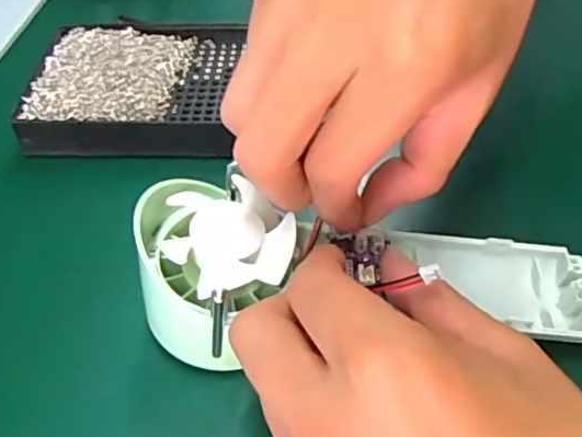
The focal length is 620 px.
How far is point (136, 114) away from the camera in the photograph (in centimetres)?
31.8

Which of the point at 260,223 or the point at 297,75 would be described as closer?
the point at 297,75

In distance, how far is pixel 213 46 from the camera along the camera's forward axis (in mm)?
361

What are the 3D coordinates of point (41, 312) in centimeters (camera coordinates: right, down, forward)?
(-22.6, 8.5, 55.3)

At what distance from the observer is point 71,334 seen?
0.55 meters

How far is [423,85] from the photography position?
177mm

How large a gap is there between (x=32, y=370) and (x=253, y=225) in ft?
1.33

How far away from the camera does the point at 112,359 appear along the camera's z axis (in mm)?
554

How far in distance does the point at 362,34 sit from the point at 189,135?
5.86 inches

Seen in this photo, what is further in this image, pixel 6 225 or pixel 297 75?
pixel 6 225

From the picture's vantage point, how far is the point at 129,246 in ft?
1.88

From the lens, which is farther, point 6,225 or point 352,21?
point 6,225

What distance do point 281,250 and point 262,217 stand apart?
0.62 inches

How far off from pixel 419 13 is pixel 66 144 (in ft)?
0.68

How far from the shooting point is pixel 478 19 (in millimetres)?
184

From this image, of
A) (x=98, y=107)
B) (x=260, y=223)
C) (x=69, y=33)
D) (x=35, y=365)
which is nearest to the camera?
(x=260, y=223)

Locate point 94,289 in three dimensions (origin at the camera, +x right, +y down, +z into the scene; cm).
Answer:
(-18.1, 6.6, 56.4)

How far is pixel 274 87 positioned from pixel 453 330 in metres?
0.09

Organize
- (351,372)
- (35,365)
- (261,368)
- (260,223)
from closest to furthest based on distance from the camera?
(351,372), (261,368), (260,223), (35,365)

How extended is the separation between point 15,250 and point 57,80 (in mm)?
278

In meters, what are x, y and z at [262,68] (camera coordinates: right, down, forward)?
(-0.009, -0.048, 0.198)

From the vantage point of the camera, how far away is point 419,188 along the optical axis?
225mm

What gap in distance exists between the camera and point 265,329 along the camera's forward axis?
0.616ft
